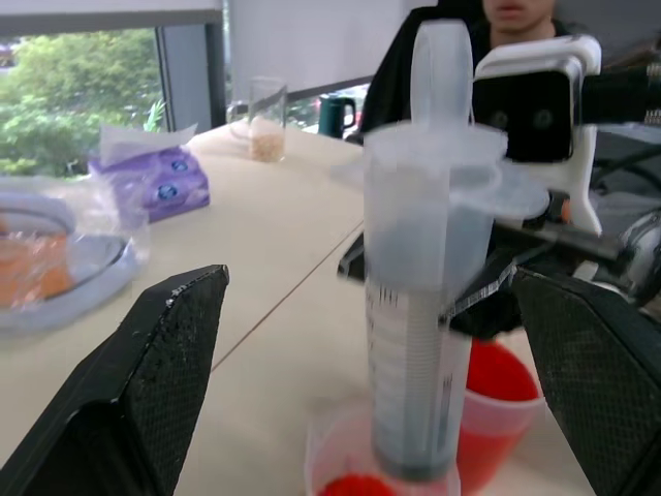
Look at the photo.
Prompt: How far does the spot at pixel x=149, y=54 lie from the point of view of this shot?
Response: The camera is 942 mm from the spot at pixel x=149, y=54.

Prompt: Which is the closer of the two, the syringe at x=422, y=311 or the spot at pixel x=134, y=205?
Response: It's the syringe at x=422, y=311.

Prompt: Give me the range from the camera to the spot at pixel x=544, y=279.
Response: Looks like 87 mm.

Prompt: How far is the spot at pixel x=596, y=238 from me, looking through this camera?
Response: It's 144 mm away.

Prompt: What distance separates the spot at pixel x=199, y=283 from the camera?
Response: Approximately 83 mm.

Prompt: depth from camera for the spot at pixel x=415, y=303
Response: Roughly 129 mm from the viewpoint.

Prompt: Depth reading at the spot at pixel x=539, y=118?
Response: The spot at pixel x=539, y=118 sits about 162 mm away.

